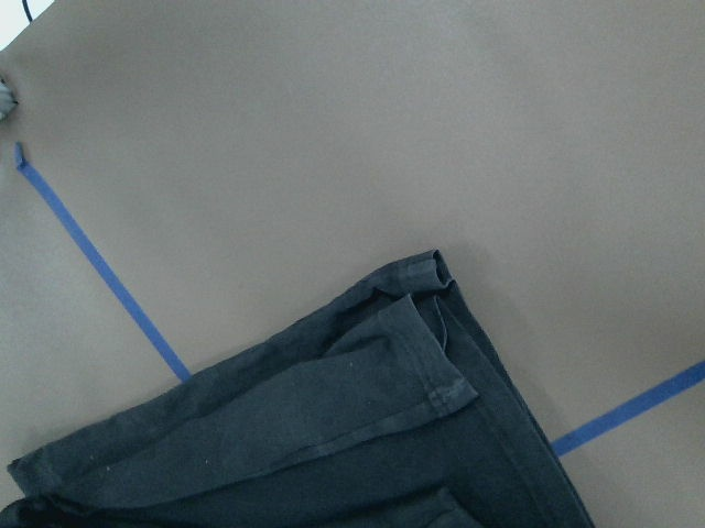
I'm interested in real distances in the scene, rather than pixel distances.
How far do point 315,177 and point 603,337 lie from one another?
18.1 cm

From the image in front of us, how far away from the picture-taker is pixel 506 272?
278 mm

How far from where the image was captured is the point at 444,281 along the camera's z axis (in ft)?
0.925

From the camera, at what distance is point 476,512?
295 mm

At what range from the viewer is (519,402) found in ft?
0.920

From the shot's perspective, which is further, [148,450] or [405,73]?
[148,450]

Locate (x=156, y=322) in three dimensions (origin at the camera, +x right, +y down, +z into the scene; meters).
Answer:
(-0.130, 0.040, 0.335)

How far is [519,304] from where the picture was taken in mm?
280

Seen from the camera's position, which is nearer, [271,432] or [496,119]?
[496,119]

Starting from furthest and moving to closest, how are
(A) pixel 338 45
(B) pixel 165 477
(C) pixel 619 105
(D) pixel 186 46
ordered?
(B) pixel 165 477 → (D) pixel 186 46 → (A) pixel 338 45 → (C) pixel 619 105

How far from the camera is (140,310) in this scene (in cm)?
33.7

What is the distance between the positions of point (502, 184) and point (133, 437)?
0.293 m

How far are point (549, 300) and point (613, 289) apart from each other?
0.032 meters

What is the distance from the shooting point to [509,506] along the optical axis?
290 millimetres

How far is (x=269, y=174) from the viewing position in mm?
301

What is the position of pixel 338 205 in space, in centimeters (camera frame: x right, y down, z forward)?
(-0.9, -3.3, 29.4)

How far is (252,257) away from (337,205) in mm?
63

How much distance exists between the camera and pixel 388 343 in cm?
28.9

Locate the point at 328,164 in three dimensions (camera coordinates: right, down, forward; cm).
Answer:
(-1.4, -5.6, 29.2)

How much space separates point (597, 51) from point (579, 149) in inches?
1.88

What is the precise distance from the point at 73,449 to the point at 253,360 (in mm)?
163

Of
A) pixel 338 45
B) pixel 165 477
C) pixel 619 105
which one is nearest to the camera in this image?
pixel 619 105

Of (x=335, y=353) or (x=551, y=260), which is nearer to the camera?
(x=551, y=260)
